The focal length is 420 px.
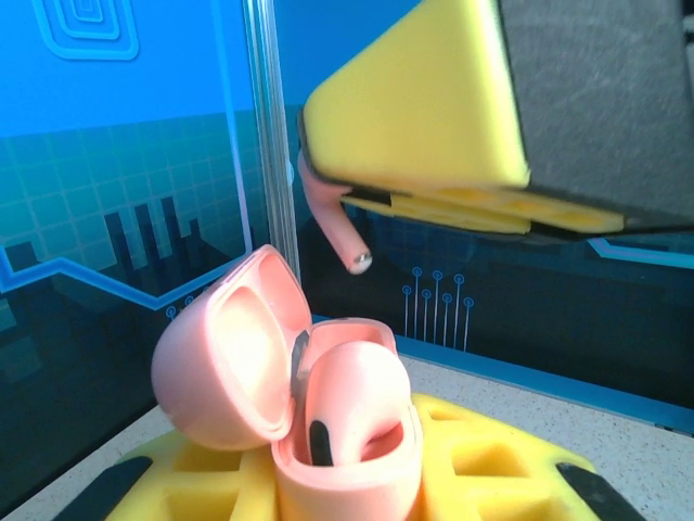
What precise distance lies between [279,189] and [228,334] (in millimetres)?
747

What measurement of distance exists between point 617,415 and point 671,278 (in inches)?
7.84

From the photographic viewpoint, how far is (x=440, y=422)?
0.069 meters

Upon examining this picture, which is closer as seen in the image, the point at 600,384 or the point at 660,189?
the point at 660,189

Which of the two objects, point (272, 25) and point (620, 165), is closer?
point (620, 165)

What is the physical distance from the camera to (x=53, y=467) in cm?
52.5

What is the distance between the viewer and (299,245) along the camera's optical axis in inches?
33.07

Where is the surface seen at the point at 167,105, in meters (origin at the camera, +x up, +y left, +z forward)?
(0.217, 0.253, 0.591)

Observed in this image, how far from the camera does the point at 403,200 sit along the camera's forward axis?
0.101m

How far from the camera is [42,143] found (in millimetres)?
465

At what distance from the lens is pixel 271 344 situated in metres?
0.066

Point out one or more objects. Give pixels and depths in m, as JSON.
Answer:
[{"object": "case", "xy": [349, 491], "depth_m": 0.049}]

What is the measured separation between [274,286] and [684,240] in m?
0.614

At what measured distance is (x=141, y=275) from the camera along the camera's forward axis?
0.595m

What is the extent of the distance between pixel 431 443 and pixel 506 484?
0.48 inches

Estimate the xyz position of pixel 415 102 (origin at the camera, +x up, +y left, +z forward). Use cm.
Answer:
(2.5, -1.1, 6.8)

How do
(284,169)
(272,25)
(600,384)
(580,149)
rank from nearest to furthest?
(580,149) → (600,384) → (272,25) → (284,169)

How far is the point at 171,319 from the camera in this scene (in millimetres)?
650
